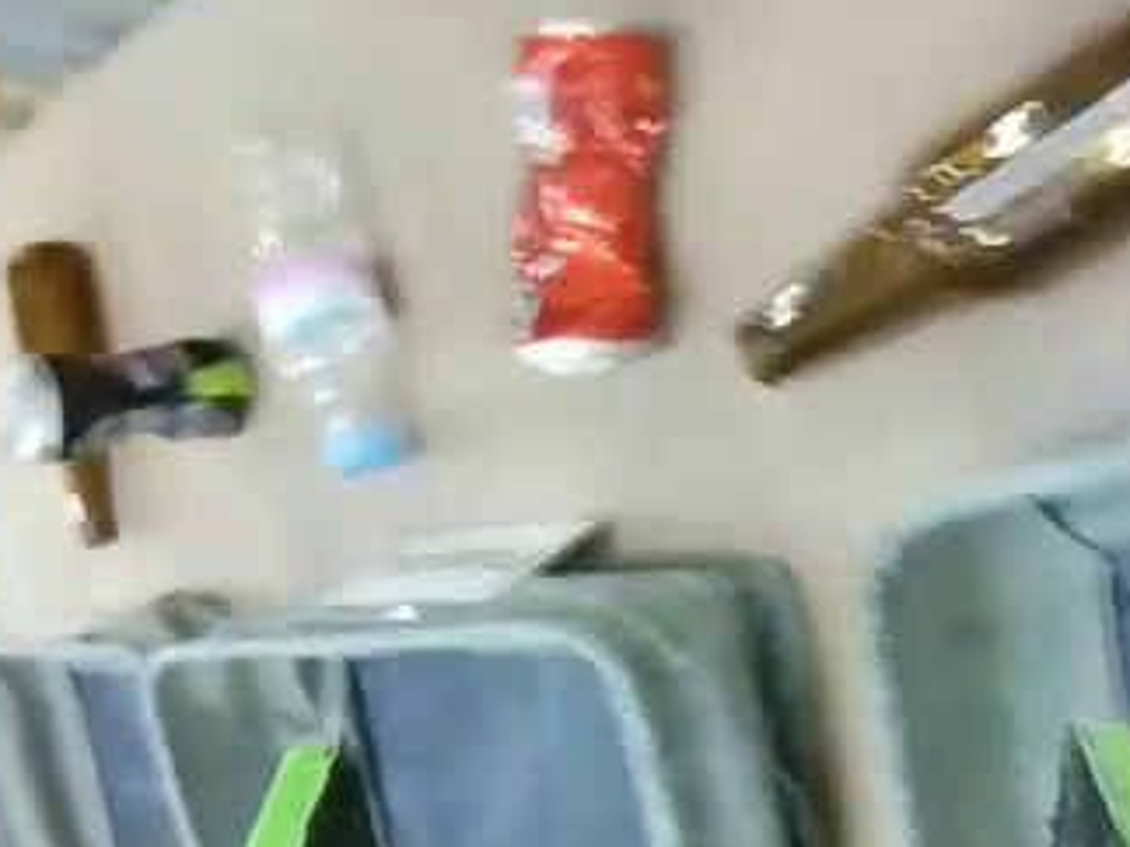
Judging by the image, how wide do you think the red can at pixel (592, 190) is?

2.1 inches or so.

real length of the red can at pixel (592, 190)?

4.9 inches or so.

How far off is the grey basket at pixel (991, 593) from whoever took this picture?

I'd say 14.8 inches.

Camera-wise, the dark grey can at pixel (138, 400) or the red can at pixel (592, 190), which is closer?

The red can, by the look of it.

